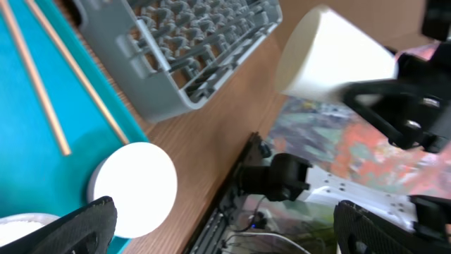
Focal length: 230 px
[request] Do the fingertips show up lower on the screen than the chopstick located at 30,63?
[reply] Yes.
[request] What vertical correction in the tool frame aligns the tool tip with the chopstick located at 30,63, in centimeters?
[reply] Up 2.5 cm.
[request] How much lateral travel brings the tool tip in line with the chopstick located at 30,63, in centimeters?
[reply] Left 21.9 cm.
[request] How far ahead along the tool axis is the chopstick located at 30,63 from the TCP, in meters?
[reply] About 0.188 m.
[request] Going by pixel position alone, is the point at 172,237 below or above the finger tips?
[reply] Below.
